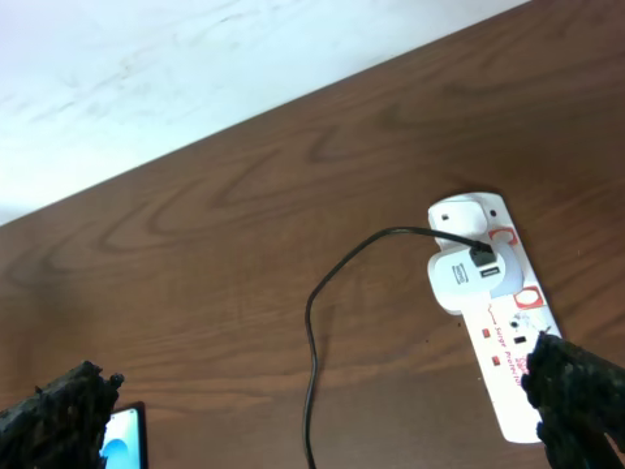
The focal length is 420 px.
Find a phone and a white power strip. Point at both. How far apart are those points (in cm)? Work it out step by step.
Phone: pixel (124, 443), depth ≈ 46.2 cm
White power strip: pixel (491, 293), depth ≈ 32.2 cm
Difference across the image ≈ 38.7 cm
Depth difference = 46.2 - 32.2 = 14.0 cm
Total distance = √(difference across the image² + depth difference²) = √(38.7² + 14.0²) = 41.2 cm
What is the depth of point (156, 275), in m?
0.54
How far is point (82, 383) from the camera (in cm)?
8.7
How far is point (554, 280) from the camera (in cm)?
35.8
